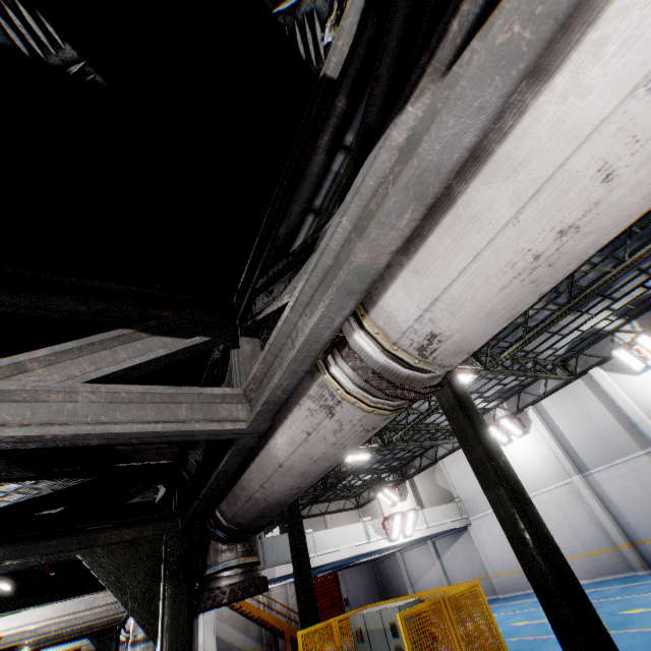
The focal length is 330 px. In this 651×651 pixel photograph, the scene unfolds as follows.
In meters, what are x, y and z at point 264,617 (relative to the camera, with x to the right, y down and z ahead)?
(-3.88, 18.73, 20.84)

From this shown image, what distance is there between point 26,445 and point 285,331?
37.5 inches

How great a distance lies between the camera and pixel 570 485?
1694 centimetres

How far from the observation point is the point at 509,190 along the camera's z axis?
2.32 ft

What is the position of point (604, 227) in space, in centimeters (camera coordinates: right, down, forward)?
(61, -21, 71)

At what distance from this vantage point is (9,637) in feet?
18.4

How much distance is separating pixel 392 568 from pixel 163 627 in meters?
31.5

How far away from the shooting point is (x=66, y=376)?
1.27 metres

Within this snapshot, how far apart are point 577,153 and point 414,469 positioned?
28.9m

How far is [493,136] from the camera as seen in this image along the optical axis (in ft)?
2.32

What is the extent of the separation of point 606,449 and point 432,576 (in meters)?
15.6

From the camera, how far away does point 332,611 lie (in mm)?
25094

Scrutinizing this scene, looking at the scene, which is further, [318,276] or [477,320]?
[318,276]

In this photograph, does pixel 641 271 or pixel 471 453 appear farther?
pixel 641 271

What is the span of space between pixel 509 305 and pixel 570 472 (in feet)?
70.4

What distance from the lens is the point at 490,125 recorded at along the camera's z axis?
0.71 m

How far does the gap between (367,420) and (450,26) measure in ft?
3.76

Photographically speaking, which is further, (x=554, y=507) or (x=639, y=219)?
(x=554, y=507)

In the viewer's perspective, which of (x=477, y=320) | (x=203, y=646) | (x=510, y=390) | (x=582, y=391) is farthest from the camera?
(x=510, y=390)

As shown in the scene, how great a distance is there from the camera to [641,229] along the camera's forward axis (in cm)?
1059

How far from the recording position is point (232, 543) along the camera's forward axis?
2.53 metres

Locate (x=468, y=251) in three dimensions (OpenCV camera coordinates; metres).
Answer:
(0.35, -0.18, 0.79)

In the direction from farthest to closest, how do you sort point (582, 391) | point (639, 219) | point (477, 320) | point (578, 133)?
point (582, 391)
point (639, 219)
point (477, 320)
point (578, 133)
